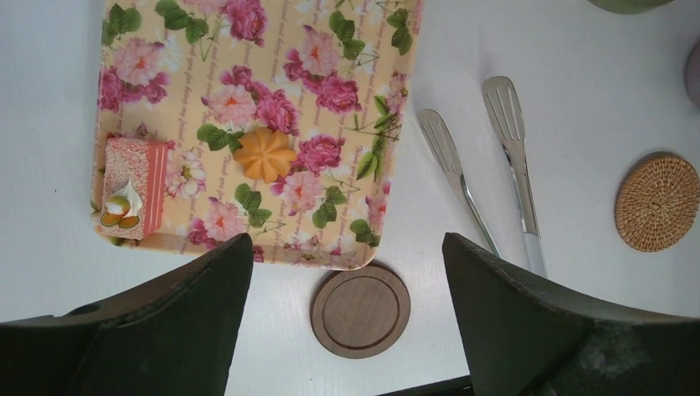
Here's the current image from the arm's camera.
I need to move sideways to line up with the pink cake slice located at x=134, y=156, and the move is 5.4in left.
I need to move sideways to line up with the floral tray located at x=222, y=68, and the move is 3.6in left.
Of the orange pastry located at x=266, y=156 and the coaster located at x=657, y=202, the one with less distance to the fingertips is the orange pastry.
